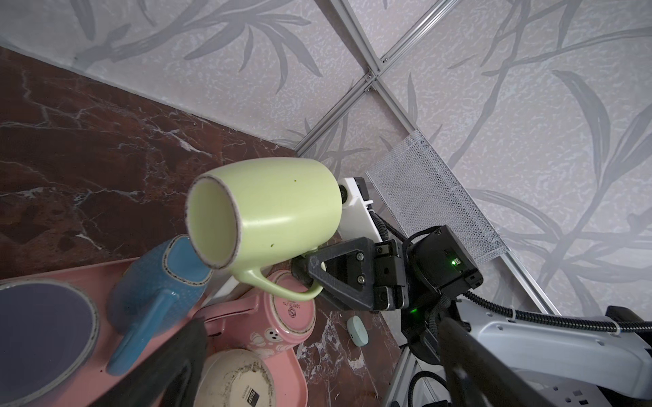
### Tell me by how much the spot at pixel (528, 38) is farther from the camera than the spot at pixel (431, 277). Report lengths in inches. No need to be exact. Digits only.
12

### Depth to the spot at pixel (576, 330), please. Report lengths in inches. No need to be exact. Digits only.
11

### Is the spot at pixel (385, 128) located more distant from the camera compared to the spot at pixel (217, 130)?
yep

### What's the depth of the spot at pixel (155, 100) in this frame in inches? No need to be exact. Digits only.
19

